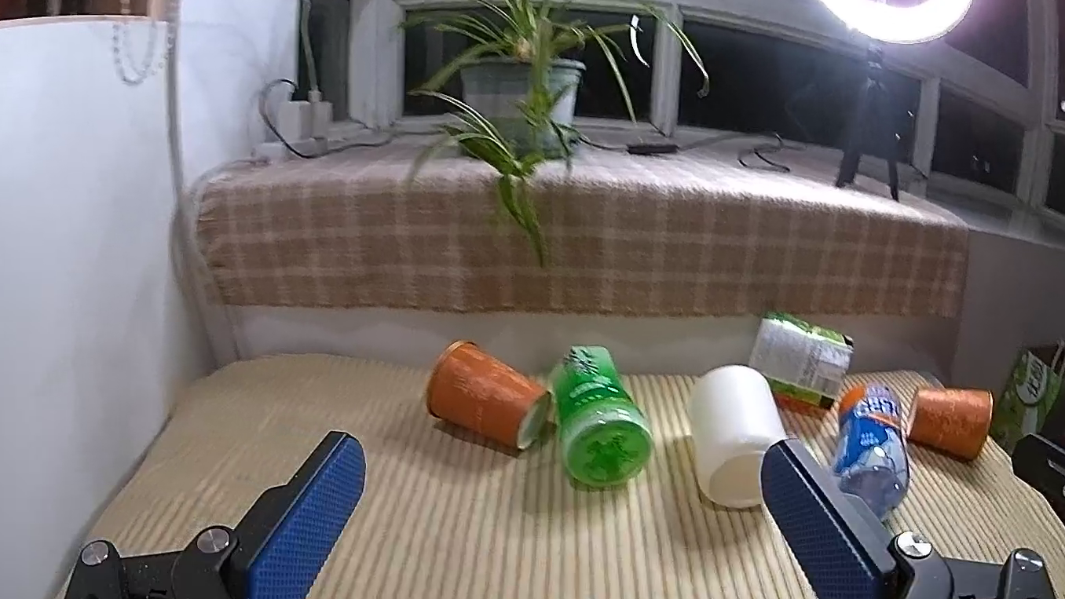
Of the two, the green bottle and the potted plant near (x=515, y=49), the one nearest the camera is the green bottle.
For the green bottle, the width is 6 cm.
